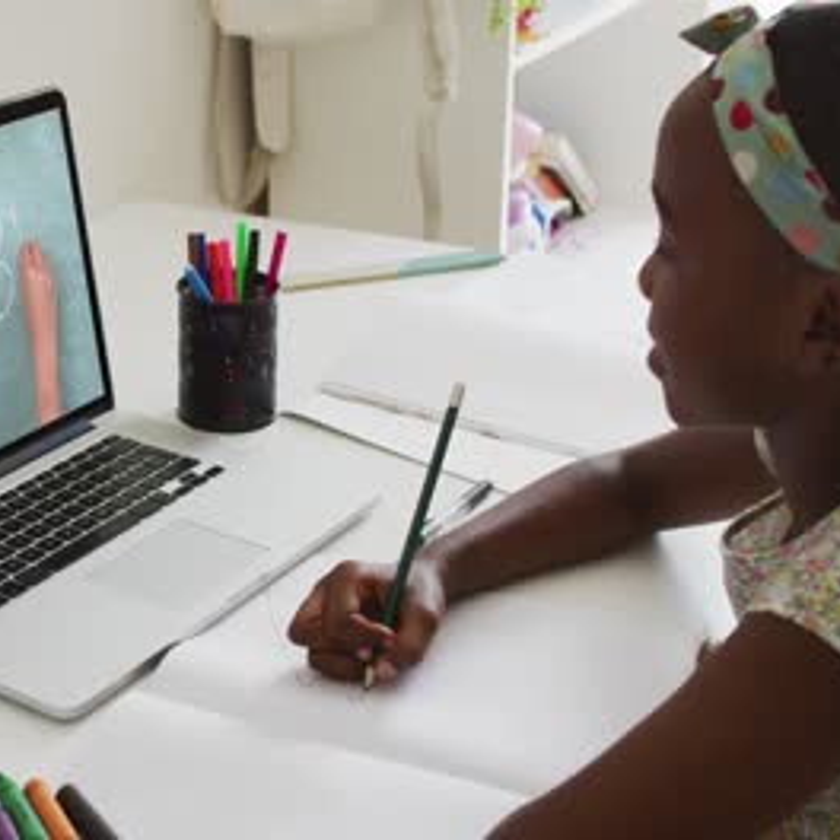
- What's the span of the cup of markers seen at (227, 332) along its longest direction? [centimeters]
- 13.3 cm.
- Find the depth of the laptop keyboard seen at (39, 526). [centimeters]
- It's 139.6 cm away.
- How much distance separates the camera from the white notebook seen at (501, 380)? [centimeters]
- It's 156.4 cm away.
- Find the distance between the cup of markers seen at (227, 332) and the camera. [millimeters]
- It's about 1489 mm away.
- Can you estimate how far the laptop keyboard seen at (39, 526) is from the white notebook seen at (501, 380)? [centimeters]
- My estimate is 35.7 cm.
